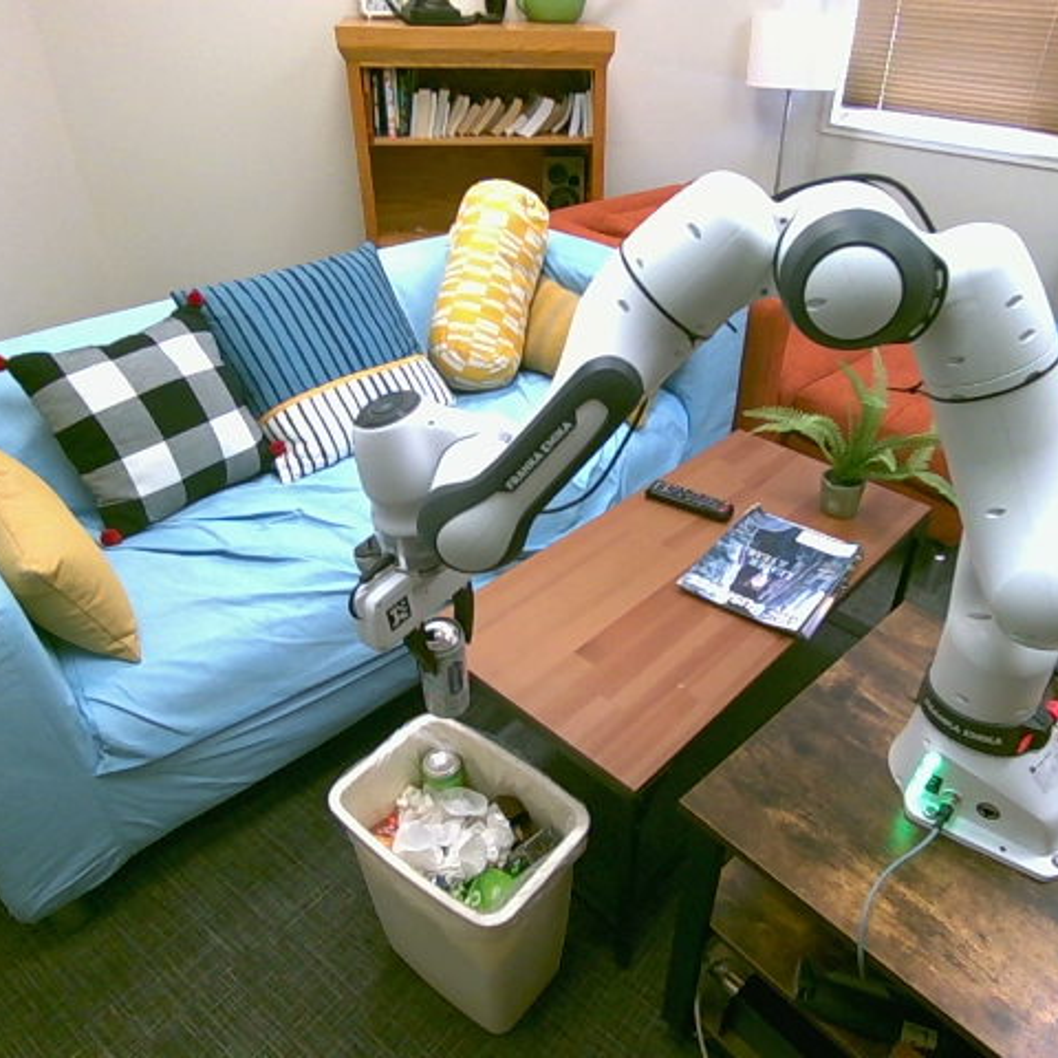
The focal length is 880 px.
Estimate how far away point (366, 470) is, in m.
0.851
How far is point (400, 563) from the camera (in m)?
0.916
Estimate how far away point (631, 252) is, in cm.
73.1
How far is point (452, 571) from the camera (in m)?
0.986
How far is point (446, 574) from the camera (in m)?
0.978
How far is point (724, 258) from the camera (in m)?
0.699
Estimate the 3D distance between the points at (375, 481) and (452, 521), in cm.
12.1
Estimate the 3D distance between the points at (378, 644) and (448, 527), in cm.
21.0
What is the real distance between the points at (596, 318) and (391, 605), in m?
0.379
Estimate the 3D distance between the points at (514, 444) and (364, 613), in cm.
27.4
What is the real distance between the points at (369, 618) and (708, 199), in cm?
52.2
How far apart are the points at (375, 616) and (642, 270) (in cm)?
44.1
